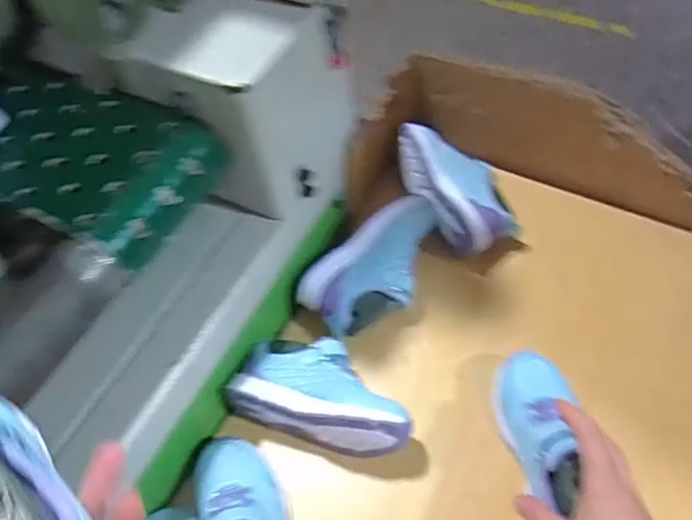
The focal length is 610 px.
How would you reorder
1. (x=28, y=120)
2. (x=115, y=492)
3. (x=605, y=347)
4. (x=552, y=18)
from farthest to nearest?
(x=552, y=18), (x=605, y=347), (x=28, y=120), (x=115, y=492)

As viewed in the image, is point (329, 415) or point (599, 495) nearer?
point (599, 495)

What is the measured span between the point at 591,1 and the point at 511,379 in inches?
87.52

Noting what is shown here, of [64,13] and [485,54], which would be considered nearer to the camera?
[64,13]

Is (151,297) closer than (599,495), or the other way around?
(599,495)

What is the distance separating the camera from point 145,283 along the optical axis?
56.8cm

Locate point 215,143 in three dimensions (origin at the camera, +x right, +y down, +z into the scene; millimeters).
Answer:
(-111, -99, 517)

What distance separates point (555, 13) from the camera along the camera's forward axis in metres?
2.127

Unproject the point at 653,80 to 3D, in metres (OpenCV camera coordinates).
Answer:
(1.000, -0.583, 1.981)

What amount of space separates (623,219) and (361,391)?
0.350 meters

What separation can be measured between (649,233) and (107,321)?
0.558 metres

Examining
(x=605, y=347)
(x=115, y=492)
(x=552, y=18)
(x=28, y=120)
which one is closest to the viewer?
(x=115, y=492)

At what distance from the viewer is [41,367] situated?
0.425m

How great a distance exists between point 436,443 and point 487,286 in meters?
0.185

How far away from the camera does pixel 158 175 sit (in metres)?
0.491

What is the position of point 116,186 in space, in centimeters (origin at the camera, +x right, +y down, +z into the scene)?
(-18.2, -5.8, 48.2)

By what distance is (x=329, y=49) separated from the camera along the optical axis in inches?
21.15

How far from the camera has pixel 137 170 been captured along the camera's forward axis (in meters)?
0.491

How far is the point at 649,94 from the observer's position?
200.1cm

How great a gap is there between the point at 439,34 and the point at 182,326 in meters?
2.192

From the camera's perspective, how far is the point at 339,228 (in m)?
0.694

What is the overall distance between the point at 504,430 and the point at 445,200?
0.250m

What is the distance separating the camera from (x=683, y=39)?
2.044 meters
